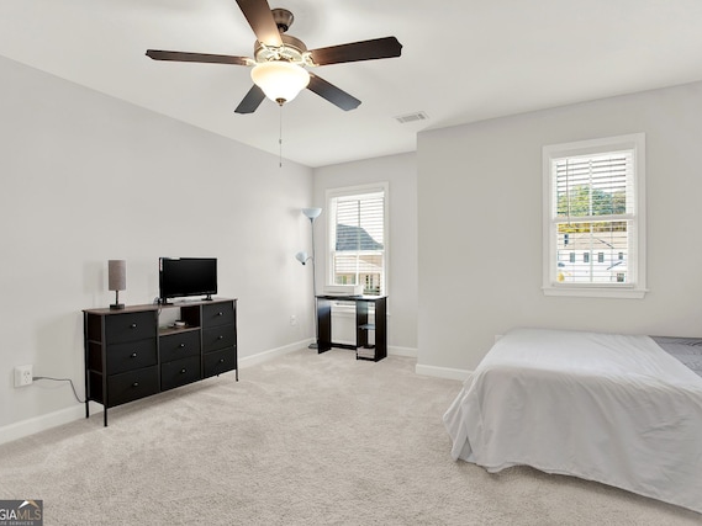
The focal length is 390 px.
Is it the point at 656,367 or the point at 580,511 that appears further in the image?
the point at 656,367

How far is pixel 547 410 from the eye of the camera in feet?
7.41

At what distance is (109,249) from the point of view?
3.45 metres

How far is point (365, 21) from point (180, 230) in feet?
9.02

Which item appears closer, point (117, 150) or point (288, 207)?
point (117, 150)

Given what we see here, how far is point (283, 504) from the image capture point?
204 centimetres

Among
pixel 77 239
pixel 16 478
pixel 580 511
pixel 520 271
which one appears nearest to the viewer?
pixel 580 511

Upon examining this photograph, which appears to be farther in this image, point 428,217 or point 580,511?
point 428,217

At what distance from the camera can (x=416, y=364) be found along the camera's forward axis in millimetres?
4649

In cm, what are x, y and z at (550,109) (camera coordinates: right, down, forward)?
(190, -146, 367)

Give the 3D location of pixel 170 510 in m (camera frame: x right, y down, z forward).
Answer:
(-0.91, 1.25, 2.00)

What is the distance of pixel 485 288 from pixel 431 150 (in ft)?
5.29

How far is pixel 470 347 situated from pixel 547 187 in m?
1.77

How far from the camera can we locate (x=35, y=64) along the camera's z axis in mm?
2929

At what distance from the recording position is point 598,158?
3.49 m

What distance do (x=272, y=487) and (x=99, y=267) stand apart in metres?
2.40

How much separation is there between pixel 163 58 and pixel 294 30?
0.81 metres

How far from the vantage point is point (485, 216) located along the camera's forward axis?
13.1ft

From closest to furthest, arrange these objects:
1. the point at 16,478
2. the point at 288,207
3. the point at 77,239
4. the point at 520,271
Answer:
the point at 16,478 → the point at 77,239 → the point at 520,271 → the point at 288,207

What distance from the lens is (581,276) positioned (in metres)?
3.56

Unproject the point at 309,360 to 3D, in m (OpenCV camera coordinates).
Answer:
(-0.53, 1.23, 4.97)

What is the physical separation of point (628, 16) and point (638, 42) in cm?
37

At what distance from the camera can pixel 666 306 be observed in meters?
3.21
